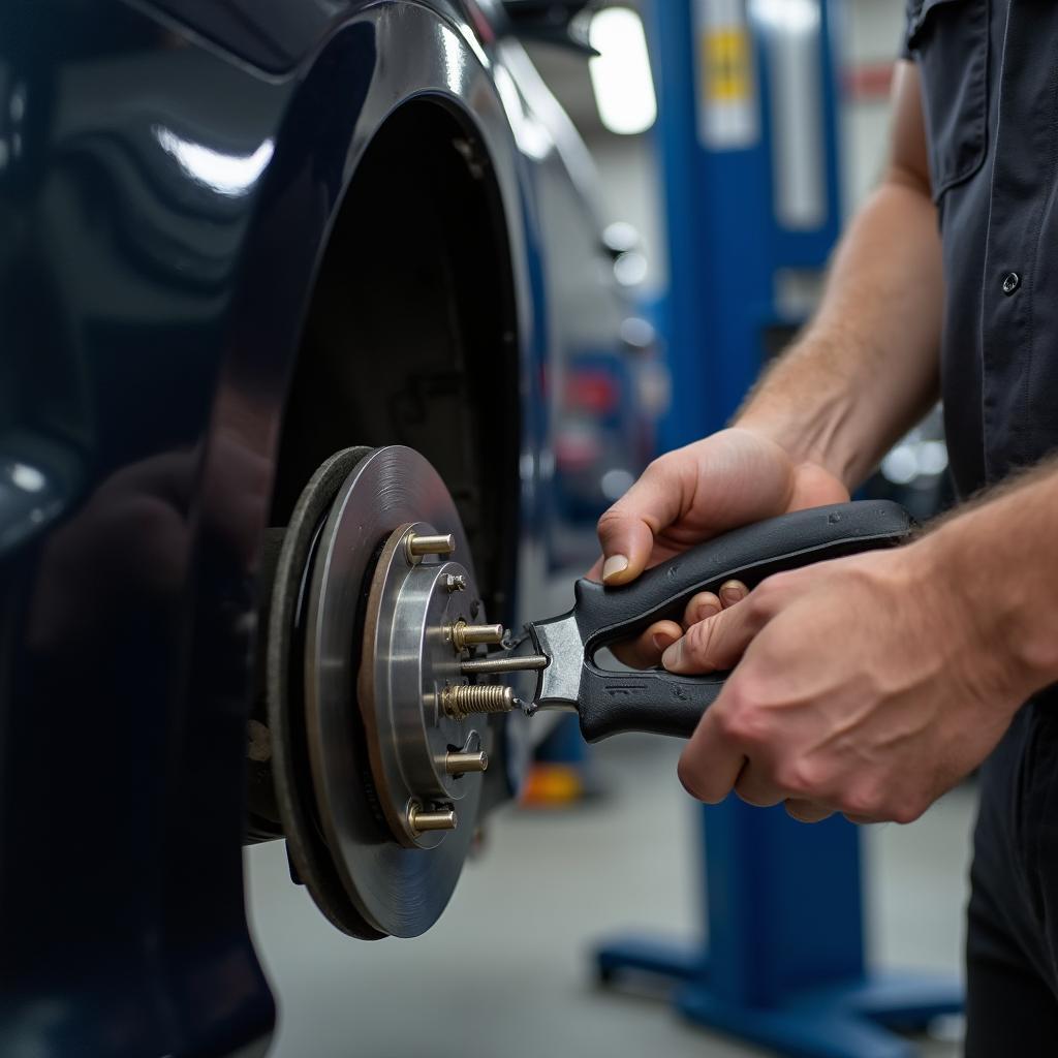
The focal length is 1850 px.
which is deeper the spot at (385, 250) or the threaded lug bolt at (476, 699)
The spot at (385, 250) is farther.
How far off is the brake rotor from whoever took this picture, in mm?
About 967 millimeters from the camera.
Compare the depth of the spot at (909, 335) and the hand tool. Which is farther?
Probably the spot at (909, 335).
From the camera, how far is the spot at (984, 50), in mm?
It's about 1120 millimeters away.
